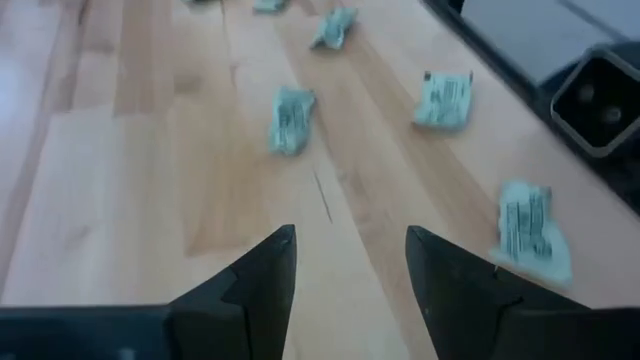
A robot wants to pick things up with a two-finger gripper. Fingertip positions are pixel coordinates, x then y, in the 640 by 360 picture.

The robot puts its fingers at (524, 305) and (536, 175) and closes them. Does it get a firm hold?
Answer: Yes

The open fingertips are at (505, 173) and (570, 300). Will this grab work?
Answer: Yes

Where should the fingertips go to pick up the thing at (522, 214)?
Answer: [[491, 167], [573, 313]]

